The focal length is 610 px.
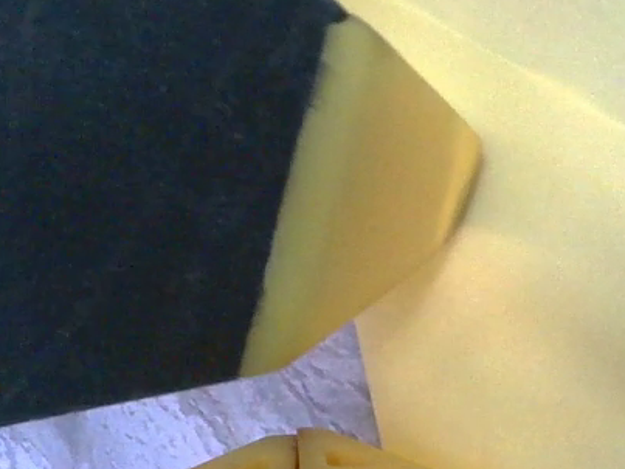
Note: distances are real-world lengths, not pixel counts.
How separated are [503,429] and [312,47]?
6.4cm

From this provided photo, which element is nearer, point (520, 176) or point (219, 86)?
point (219, 86)

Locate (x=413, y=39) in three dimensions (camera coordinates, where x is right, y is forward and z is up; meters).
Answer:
(0.014, 0.086, 0.027)

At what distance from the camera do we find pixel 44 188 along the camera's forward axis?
0.154ft

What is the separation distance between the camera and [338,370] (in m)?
0.101

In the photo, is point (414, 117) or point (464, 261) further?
point (464, 261)

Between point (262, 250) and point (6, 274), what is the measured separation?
0.021 m

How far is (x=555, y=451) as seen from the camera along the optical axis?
8.4cm

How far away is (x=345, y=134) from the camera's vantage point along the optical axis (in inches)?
2.06

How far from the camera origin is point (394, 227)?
6.7cm

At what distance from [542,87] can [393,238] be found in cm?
2.9

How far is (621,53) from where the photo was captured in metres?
0.072

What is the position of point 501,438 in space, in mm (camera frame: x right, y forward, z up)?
(27, 88, -29)

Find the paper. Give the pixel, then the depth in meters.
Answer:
(599, 247), 0.077 meters

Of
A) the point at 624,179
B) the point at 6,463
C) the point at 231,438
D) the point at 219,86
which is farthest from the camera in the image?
the point at 6,463

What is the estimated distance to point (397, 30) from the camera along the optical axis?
0.284 feet

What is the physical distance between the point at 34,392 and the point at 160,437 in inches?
3.20

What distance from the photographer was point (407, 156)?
6.3 centimetres
